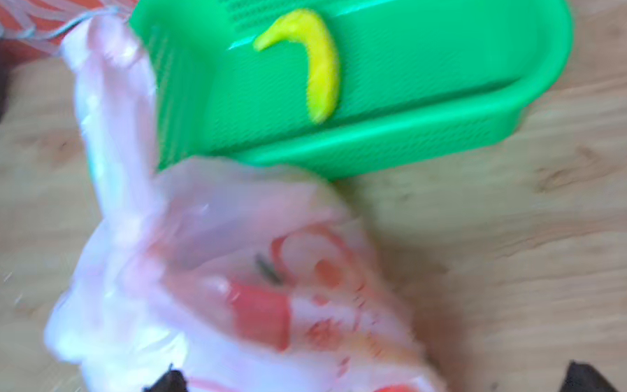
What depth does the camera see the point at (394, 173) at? 39.7 cm
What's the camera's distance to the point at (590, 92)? 35.4 cm
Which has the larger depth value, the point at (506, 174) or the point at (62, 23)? the point at (62, 23)
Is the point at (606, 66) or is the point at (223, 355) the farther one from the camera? the point at (606, 66)
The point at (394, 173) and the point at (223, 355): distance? 21.5 cm
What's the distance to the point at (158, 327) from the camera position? 23.6 cm
